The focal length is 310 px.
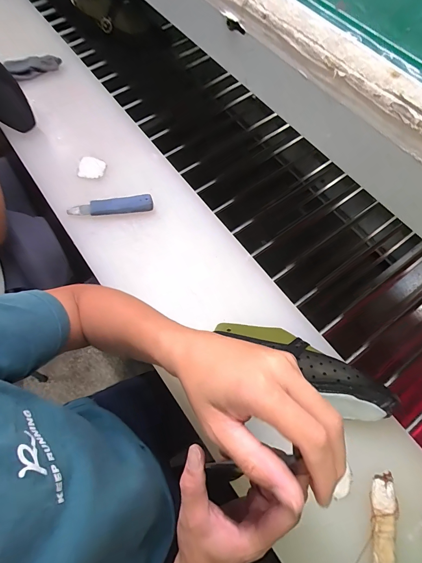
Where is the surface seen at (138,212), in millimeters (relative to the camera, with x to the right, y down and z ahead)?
(-135, -129, 583)

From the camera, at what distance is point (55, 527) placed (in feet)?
0.828

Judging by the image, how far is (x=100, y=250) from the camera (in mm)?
567

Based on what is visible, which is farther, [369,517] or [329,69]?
[369,517]

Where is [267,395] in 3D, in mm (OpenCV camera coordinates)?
(38, 75, 207)

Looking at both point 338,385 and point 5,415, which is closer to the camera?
point 5,415

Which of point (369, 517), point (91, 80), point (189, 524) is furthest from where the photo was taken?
point (91, 80)

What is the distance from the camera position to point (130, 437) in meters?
0.501

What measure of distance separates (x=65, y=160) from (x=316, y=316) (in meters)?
0.669

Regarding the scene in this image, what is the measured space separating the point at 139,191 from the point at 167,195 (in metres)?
0.050

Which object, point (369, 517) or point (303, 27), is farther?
point (369, 517)

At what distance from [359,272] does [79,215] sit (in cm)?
67.3

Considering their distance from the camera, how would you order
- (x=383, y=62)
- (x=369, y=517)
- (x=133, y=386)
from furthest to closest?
(x=133, y=386)
(x=369, y=517)
(x=383, y=62)

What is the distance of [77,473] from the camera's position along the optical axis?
0.313 metres

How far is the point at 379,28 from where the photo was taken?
0.964ft

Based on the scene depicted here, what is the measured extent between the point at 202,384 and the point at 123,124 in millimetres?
656

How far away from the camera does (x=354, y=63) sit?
0.857ft

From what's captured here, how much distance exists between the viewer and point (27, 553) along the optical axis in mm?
220

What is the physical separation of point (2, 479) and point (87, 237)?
413 millimetres

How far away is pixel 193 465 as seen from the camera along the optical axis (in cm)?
28.7

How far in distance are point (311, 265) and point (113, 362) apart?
82.5 centimetres

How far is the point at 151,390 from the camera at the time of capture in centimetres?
63.0

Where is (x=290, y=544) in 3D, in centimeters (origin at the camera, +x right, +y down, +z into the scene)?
(9.9, 32.7, 39.0)
